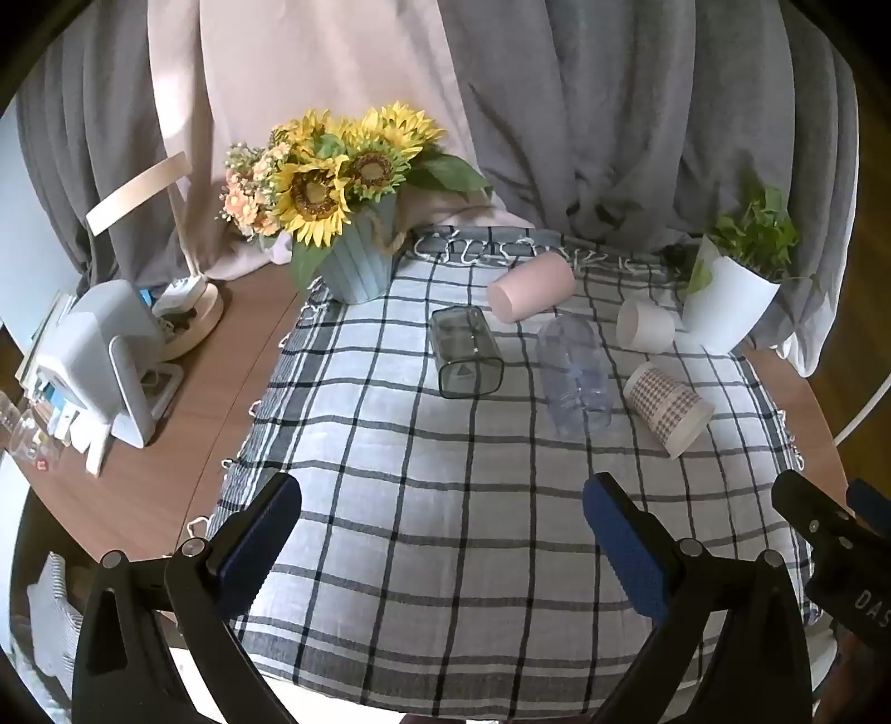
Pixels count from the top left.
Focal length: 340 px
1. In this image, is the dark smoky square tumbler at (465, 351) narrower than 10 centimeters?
Yes.
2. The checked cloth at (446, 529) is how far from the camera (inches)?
About 10.8 inches.
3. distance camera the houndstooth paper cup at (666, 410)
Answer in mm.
About 286 millimeters.
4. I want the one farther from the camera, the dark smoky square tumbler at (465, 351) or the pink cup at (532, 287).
The pink cup.
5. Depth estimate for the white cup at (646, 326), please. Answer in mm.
About 360 millimeters.
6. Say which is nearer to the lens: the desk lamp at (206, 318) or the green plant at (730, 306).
The green plant.
